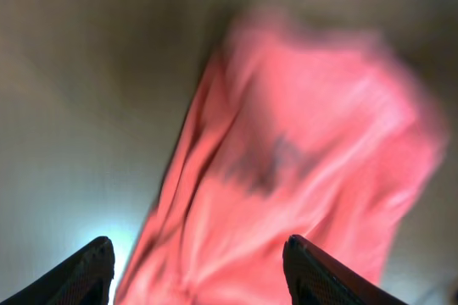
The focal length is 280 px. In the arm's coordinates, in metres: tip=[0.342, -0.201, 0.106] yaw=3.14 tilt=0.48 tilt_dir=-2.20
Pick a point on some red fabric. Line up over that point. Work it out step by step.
Red fabric: pixel (309, 151)
Where the gripper would land: (152, 185)
Error right in the image ≈ 0.137 m
Error up in the image ≈ 0.025 m
Image right, in the arm's axes = (cos(yaw), sin(yaw)) = (cos(3.14), sin(3.14)) = (-1.000, 0.002)
Image up, in the arm's axes = (-sin(yaw), cos(yaw)) = (-0.002, -1.000)
Move = error right · image right + error up · image up = 0.137 · (-1.000, 0.002) + 0.025 · (-0.002, -1.000) = (-0.137, -0.025) m
New position = tip + move = (0.342, -0.201) + (-0.137, -0.025) = (0.205, -0.226) m
Length of the move = √((-0.137)² + (-0.025)²) = 0.139 m
Lined up before moving (within 0.02 m)? 0.139 ≥ 0.02, so no
